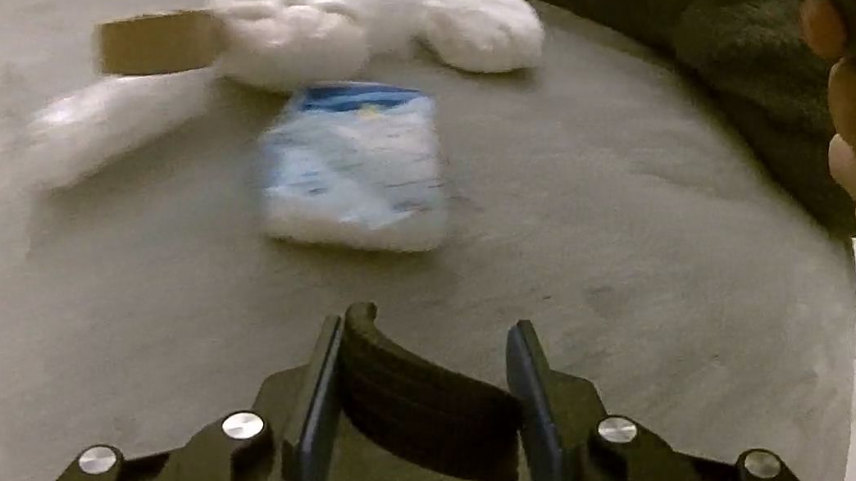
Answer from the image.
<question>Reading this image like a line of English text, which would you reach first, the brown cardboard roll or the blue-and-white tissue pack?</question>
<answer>the brown cardboard roll</answer>
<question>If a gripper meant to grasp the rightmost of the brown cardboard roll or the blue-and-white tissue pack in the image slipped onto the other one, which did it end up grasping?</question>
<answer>the brown cardboard roll</answer>
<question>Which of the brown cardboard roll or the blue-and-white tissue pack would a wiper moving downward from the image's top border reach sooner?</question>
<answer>the brown cardboard roll</answer>
